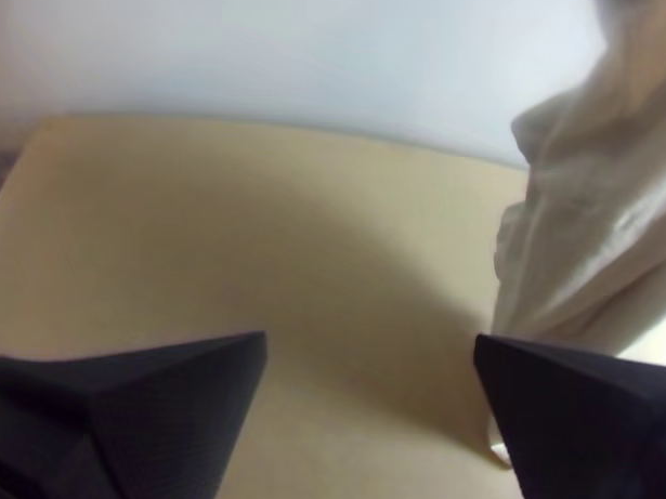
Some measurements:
Q: Please give distance of the spot at <237, 255> from the spot at <135, 34>. Give it in centimetres. Round it. Number only.
A: 43
Q: How far back from the lens is the spot at <93, 303>, in centimetres? Round it. Number only.
A: 32
Q: Is the distance from the camera to the spot at <123, 462> smaller than the distance from the camera to the spot at <264, 48>? Return a boolean.
A: True
Q: which one is more distant the spot at <337, 110> or the spot at <361, 469>
A: spot at <337, 110>
Q: At what distance from the camera does the spot at <135, 34> appear, in centimetres? Round it. Number only.
A: 47
Q: What's the range from the camera to the spot at <237, 255>, in centimetres? Round it. Number only.
A: 39
Q: Please give distance of the spot at <264, 48> from the spot at <93, 303>. Give it in centimetres. Round it. Number only.
A: 45
